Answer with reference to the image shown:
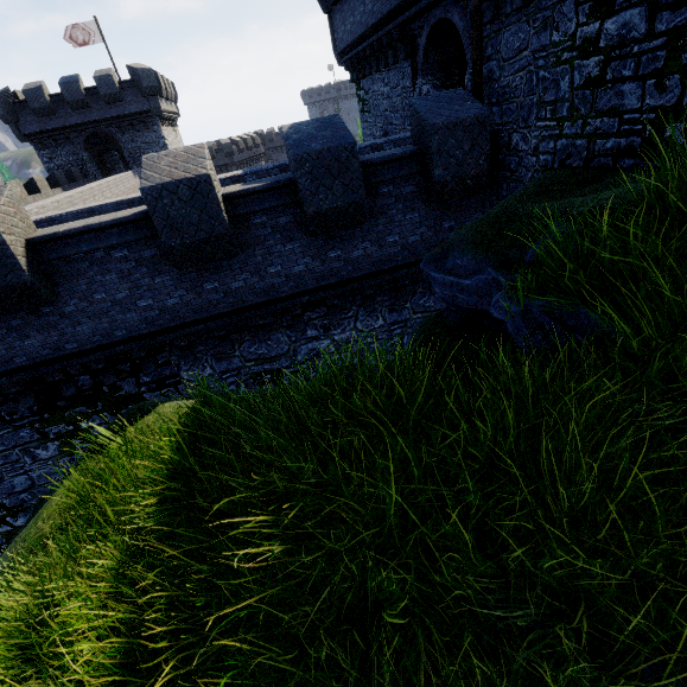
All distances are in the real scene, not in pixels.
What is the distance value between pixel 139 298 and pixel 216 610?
758 cm

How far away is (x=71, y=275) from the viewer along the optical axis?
26.7 ft

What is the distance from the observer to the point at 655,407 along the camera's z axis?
2484 mm

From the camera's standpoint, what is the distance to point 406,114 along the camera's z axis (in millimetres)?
13273

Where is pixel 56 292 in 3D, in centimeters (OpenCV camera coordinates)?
(-618, -112, 822)

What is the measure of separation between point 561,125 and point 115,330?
10327mm

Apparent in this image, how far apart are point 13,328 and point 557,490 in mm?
10516

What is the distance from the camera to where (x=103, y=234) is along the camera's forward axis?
792cm

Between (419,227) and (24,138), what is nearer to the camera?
(419,227)

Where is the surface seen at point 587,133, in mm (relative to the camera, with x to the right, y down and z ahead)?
(4267, -3673, 6436)

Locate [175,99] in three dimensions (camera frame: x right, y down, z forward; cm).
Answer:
(-1715, -2499, 3800)

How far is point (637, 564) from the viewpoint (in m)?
2.09

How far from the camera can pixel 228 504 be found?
3039 mm

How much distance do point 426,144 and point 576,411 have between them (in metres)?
7.42

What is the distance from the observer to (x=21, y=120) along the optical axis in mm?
28584

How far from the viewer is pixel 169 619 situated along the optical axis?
2.60 m

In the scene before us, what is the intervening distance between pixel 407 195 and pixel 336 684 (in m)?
8.72

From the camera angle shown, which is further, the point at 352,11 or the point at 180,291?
the point at 352,11

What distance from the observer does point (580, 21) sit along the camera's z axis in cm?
594

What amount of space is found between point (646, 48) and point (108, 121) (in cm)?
3638

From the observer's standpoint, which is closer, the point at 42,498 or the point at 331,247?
the point at 42,498

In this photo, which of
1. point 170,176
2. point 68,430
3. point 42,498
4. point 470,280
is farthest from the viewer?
point 68,430

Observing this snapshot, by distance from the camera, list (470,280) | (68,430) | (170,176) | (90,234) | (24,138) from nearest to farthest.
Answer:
(470,280) < (170,176) < (90,234) < (68,430) < (24,138)
